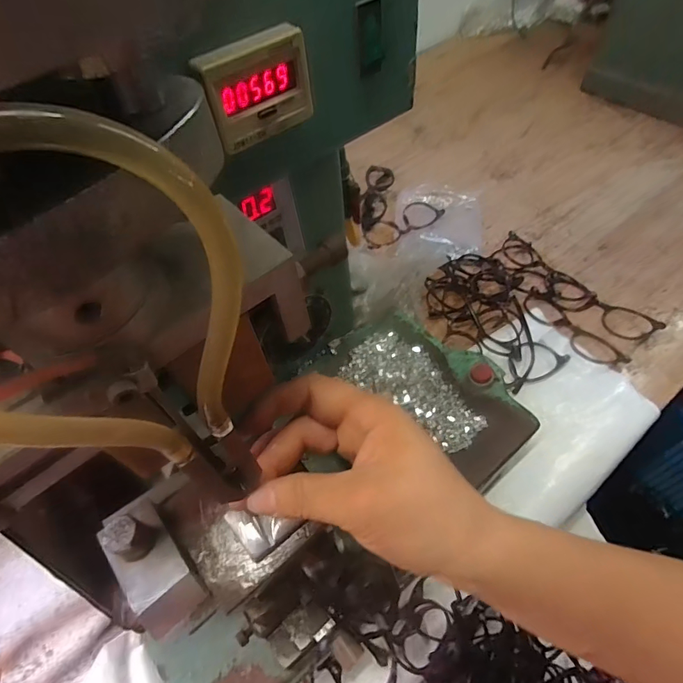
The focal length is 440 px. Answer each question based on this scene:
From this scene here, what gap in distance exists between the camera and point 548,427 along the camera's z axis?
0.476 meters

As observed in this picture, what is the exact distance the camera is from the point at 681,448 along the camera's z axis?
46.34 inches

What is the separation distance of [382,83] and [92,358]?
198 mm

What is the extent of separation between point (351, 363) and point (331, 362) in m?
0.022

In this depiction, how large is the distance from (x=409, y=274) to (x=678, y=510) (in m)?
1.262

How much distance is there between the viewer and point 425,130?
94.3cm

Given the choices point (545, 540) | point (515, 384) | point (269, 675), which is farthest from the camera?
point (515, 384)

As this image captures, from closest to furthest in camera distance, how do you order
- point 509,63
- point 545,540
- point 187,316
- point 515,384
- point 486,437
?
point 187,316, point 545,540, point 486,437, point 515,384, point 509,63

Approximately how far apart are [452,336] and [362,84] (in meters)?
0.396

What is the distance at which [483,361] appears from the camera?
0.443m

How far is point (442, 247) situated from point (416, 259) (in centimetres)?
11.3

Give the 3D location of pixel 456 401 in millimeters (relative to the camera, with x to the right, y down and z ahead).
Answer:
(113, 59, 428)

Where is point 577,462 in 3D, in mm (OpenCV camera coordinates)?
(256, 131, 474)

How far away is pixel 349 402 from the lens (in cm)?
22.8

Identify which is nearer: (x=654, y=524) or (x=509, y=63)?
(x=509, y=63)

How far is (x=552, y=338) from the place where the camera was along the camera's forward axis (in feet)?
1.854

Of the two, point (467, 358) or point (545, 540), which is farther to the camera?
point (467, 358)

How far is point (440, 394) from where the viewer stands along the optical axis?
0.435 m

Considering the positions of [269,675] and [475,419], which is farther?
[475,419]

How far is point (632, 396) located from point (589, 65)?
3.047 feet

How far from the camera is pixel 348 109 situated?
0.739 feet

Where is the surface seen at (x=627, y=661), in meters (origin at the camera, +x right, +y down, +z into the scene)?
(0.159, 0.177, 0.243)

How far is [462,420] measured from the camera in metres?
0.418
